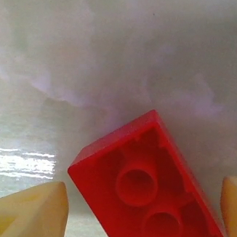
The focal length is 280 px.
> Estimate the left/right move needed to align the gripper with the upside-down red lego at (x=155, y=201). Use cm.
0.4 cm to the right
